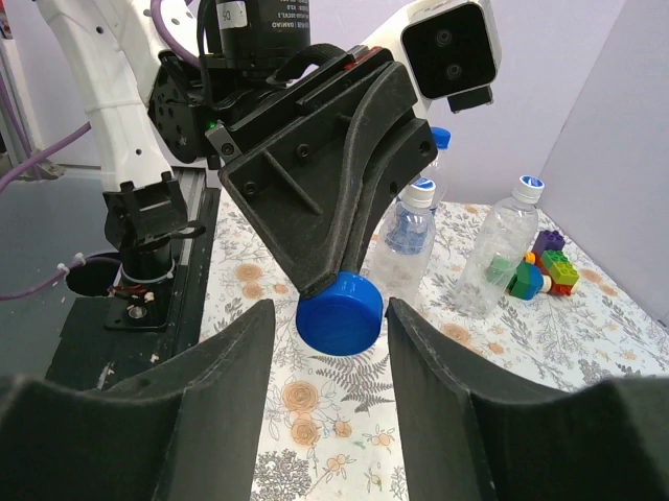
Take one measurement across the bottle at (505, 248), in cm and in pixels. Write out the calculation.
Actual span ≈ 6.0 cm
Edges: (479, 234), (521, 257)
Span in the image = √((521 - 479)² + (257 - 234)²) = 48 px
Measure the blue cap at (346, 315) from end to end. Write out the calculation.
Actual span ≈ 3.1 cm
Edges: (306, 342), (380, 293)
Span in the image = √((380 - 306)² + (342 - 293)²) = 89 px
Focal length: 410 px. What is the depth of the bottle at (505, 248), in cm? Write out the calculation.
Depth = focal length × actual span / span in the image = 410 × 6.0 / 48 = 51.2 cm
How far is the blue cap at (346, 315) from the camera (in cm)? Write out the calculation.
Depth = focal length × actual span / span in the image = 410 × 3.1 / 89 = 14.3 cm
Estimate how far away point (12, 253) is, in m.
0.547
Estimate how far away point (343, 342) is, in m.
0.140
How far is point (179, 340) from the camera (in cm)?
48.6
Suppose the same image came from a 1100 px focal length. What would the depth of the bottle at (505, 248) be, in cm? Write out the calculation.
Depth = focal length × actual span / span in the image = 1100 × 6.0 / 48 = 137.5 cm
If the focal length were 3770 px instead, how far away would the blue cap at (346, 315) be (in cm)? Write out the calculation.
Depth = focal length × actual span / span in the image = 3770 × 3.1 / 89 = 131.3 cm
